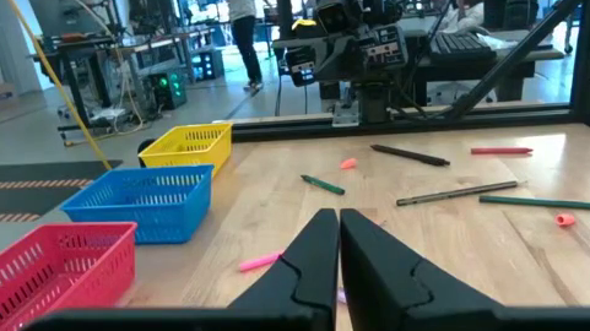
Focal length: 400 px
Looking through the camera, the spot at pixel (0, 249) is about 221.2 centimetres away.
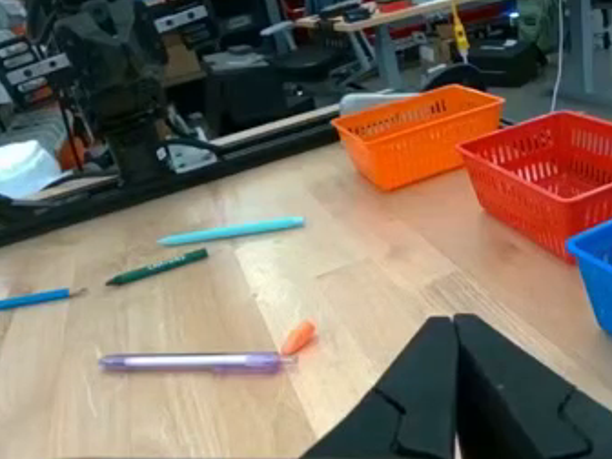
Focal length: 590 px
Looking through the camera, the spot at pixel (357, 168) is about 61.6 centimetres away.
